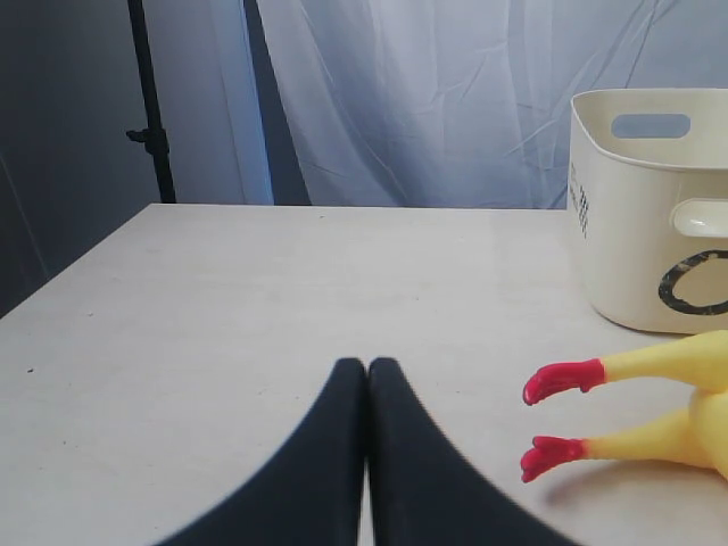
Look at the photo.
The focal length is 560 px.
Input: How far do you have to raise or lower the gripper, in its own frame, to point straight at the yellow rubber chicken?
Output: down by 13.7 cm
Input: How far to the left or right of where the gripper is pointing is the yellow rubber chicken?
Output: right by 18.2 cm
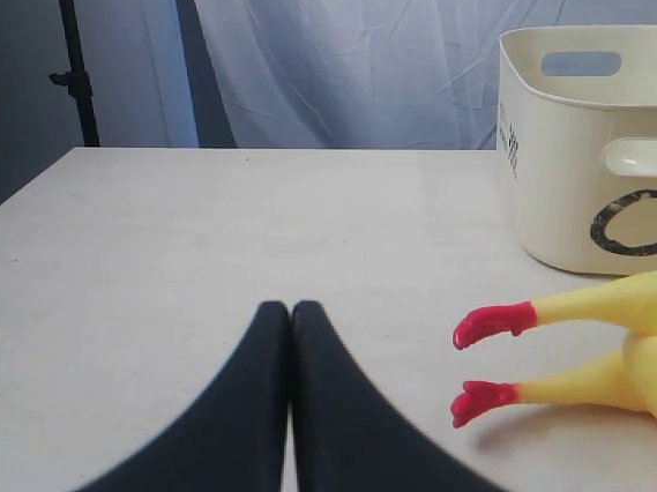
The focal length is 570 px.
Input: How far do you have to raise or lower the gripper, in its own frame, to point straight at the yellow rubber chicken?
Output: down by 13.8 cm
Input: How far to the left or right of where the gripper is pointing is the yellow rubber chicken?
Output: right by 18.2 cm
